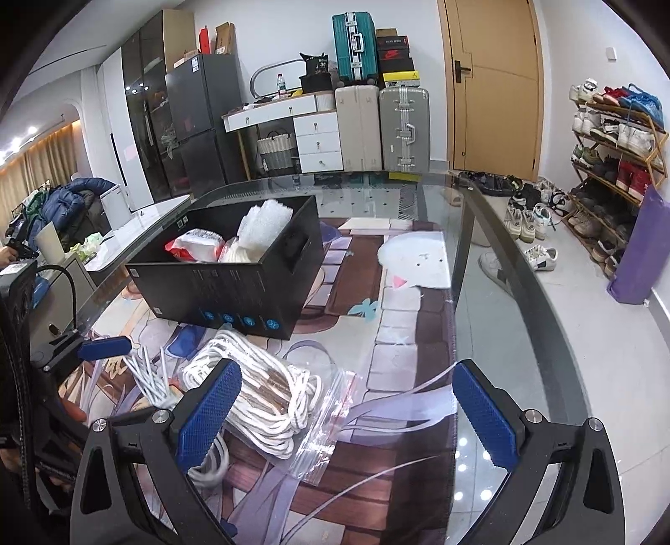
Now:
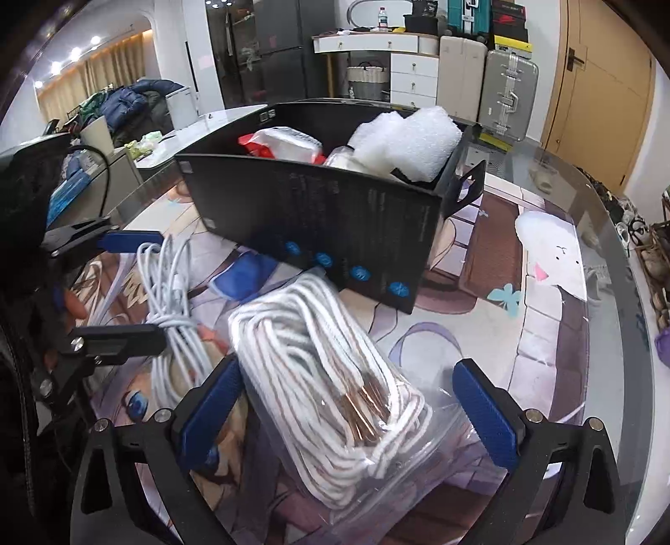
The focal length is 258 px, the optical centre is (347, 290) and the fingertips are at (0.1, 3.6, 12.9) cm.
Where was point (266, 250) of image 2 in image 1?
[197, 322]
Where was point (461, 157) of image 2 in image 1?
[290, 230]
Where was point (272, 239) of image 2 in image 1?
[198, 313]
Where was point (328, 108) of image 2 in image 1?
[221, 209]
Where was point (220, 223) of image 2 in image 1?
[164, 310]
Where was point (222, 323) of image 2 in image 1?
[177, 372]
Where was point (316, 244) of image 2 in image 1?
[220, 308]
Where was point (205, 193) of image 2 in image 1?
[151, 290]
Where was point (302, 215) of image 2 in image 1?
[206, 292]
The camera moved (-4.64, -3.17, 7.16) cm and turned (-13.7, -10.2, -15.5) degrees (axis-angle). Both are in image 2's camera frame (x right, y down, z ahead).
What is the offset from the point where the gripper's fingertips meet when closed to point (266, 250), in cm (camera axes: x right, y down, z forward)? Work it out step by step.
In image 1: (197, 322)
Lens distortion: noticeable, but triangulation still works here
Without the rotation = (197, 322) rotated by (13.7, 10.2, 15.5) degrees = (256, 228)
Parallax in y = 228 - 250 = -22 px
Pixels from centre = 228 - 290 = -62 px
Depth = (focal length * move down - pixels from centre * move ahead) / parallax = (258 * (-3.17) - (-62) * 7.16) / (-22) = (-817.86 - (-443.92)) / (-22) = -373.94 / (-22) = 17.0 cm
Right of the camera ~ -5.6 cm
Down from the camera ~ -2.8 cm
Offset = (right, down, depth) - fingertips = (-5.6, -2.8, 17.0) - (0.1, 3.6, 12.9) = (-5.7, -6.4, 4.1) cm
If I closed now, would that point be between the fingertips? no
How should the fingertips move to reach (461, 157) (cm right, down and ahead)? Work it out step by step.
In image 1: (290, 230)
Lens distortion: too large to triangulate
Estimated depth ~ 11.1 cm
Right of the camera ~ 5.9 cm
Down from the camera ~ -6.9 cm
Offset = (right, down, depth) - fingertips = (5.9, -6.9, 11.1) - (0.1, 3.6, 12.9) = (5.8, -10.5, -1.8) cm
If I closed now, would that point be between the fingertips? no
